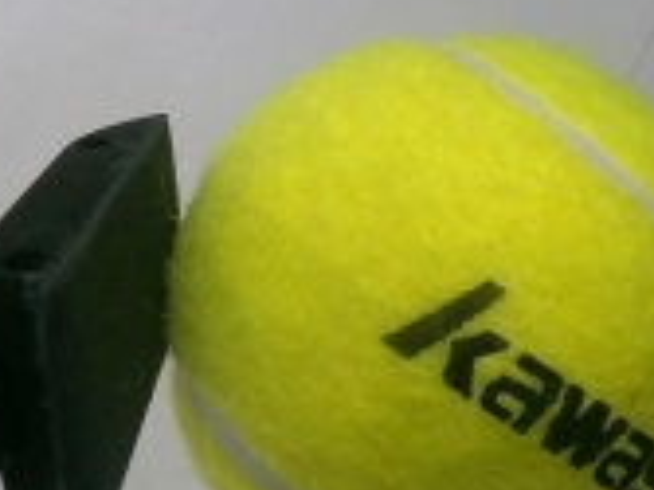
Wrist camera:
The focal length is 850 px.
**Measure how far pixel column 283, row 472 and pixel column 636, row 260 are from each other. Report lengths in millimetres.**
39 millimetres

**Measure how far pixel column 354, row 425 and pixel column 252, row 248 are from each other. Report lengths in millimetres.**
20 millimetres

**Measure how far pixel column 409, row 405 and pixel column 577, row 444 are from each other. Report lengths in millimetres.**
16 millimetres

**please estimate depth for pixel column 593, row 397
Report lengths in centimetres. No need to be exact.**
8 centimetres

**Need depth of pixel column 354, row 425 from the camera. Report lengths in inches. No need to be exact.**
3 inches

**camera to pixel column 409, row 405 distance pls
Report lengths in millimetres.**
77 millimetres

